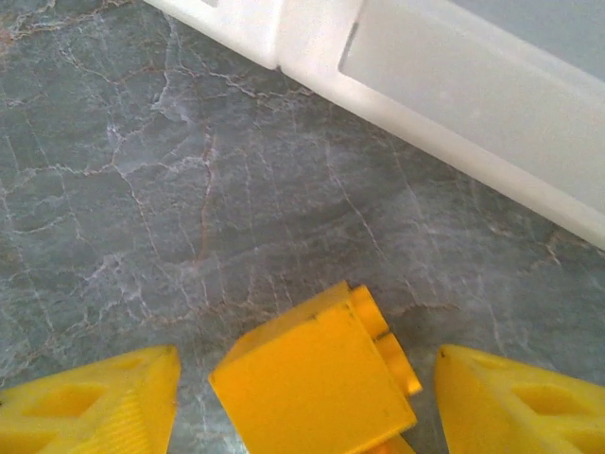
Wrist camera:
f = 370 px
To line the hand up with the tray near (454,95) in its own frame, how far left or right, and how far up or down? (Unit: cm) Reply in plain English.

To line the gripper up with the tray near (454,95) in its own frame, it should move 3.0 centimeters to the right and 6.3 centimeters up.

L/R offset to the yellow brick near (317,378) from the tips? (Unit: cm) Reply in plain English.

Centering the tool tip on the yellow brick near (317,378) calls for a sideways translation of 0.2 centimeters to the right.

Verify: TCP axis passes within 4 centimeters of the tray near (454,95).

No.

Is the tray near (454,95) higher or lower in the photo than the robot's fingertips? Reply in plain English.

The tray near (454,95) is higher in the photo.

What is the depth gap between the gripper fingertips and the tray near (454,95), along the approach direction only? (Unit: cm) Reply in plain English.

The forward offset of the tray near (454,95) from the gripper's fingertips along the tool axis is 1.0 centimeters.

